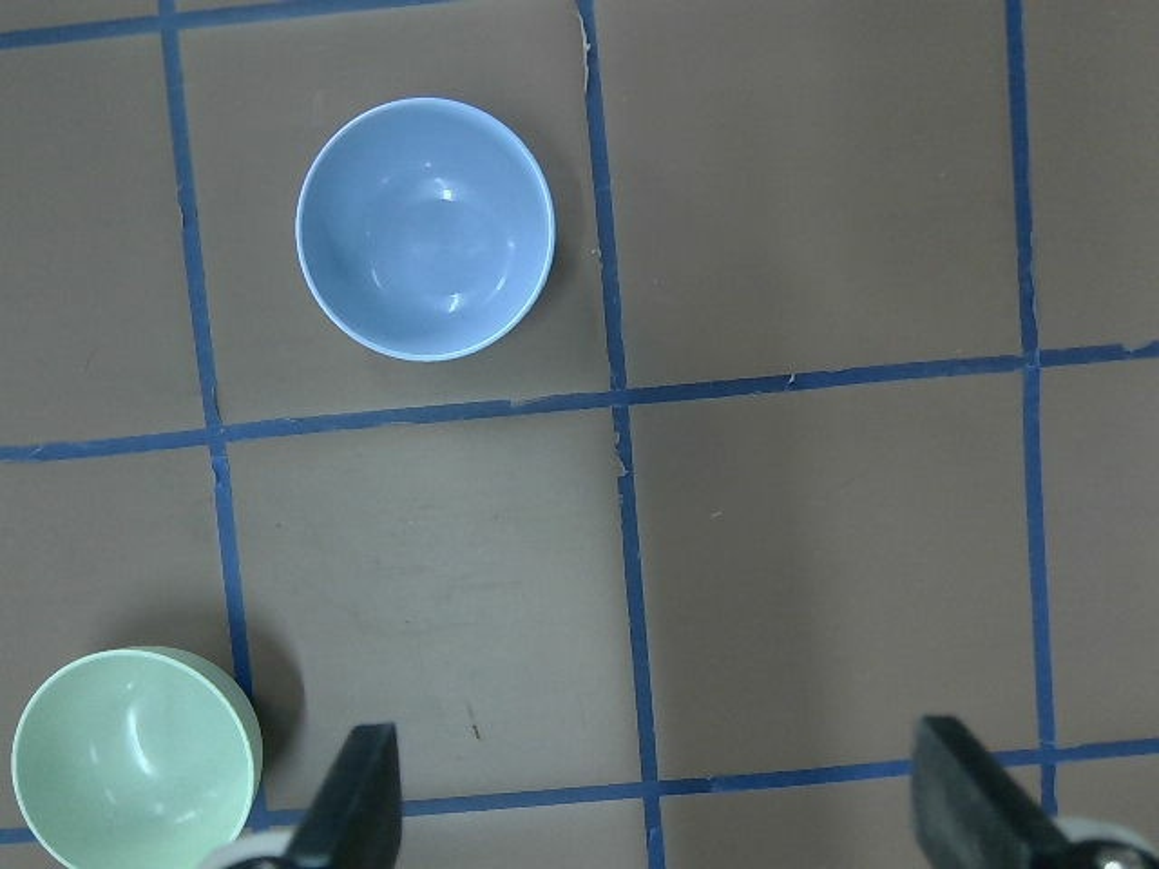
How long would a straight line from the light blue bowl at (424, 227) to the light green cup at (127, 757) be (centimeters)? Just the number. 36.5
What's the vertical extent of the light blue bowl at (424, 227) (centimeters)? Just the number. 5.3
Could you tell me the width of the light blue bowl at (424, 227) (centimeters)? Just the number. 13.4
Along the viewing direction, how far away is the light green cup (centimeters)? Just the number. 50.7
